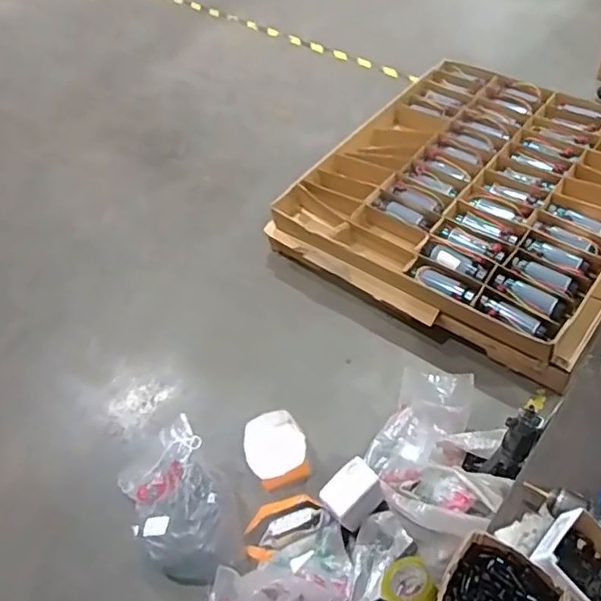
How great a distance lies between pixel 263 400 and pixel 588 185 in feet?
4.132

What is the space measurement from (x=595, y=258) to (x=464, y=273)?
1.292ft

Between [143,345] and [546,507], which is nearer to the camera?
[546,507]

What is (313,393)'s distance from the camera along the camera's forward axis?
182.7 cm

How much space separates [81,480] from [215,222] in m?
1.035

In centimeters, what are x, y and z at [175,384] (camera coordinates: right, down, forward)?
(-36.8, 25.1, 185.1)

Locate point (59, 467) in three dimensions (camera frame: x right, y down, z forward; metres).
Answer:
(-0.641, 0.453, 1.708)

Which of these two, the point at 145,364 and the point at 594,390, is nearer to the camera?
the point at 594,390

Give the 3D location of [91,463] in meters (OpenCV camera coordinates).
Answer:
(-0.559, 0.444, 1.708)

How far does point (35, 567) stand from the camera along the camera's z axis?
1.573m

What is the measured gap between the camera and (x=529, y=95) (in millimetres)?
2182

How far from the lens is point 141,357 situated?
1.932 metres

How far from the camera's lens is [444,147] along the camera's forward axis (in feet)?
6.681

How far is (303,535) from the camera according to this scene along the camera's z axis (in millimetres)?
1432

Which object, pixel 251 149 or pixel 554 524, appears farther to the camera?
pixel 251 149

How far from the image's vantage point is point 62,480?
1681mm

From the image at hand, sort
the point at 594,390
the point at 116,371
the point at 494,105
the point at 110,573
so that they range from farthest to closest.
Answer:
the point at 494,105 → the point at 116,371 → the point at 110,573 → the point at 594,390

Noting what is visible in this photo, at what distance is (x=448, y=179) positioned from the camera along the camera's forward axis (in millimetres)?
1952

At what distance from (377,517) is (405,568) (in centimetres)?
13.8

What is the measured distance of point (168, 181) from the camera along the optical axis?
8.247 ft

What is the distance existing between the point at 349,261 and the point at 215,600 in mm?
1040

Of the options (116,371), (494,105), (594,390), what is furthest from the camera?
(494,105)

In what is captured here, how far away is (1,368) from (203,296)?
2.137 feet
